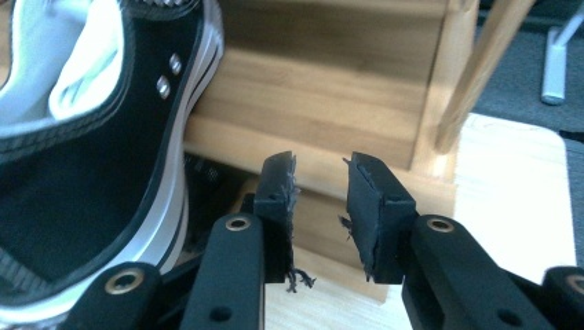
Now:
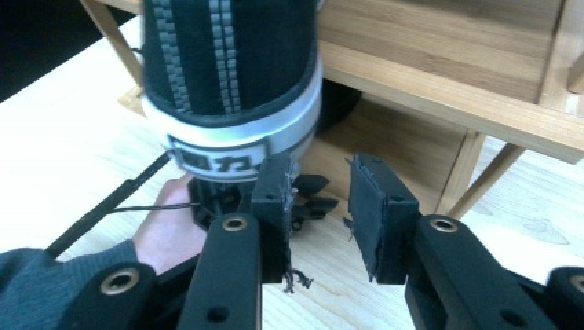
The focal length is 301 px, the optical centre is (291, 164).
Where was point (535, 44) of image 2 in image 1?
[412, 97]
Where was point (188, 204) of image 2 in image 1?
hidden
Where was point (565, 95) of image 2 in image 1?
[432, 157]
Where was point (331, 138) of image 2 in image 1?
hidden
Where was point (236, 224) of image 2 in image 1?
on the gripper
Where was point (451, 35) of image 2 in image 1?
[336, 94]
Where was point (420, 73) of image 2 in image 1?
[302, 147]
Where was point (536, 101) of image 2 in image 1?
[409, 165]
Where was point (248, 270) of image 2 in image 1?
on the gripper
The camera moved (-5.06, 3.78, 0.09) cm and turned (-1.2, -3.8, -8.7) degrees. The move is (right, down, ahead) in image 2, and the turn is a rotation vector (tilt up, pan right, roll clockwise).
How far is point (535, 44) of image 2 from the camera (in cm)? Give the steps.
In image 1: (412, 97)
Lens distortion: small
Without the rotation = (412, 97) rotated by (1.2, 3.8, 8.7) degrees = (446, 110)
Shift in x = 446 - 535 = -89 px
Pixels from centre = 446 - 291 = 155 px
Depth = (focal length * move right - pixels from centre * move ahead) / shift = (301 * (-5.06) - 155 * 0.09) / (-89) = (-1523.06 - 13.95) / (-89) = -1537.01 / (-89) = 17.3 cm
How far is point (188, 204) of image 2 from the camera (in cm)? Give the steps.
In image 1: hidden, so can't triangulate
Estimated depth ~ 22.5 cm
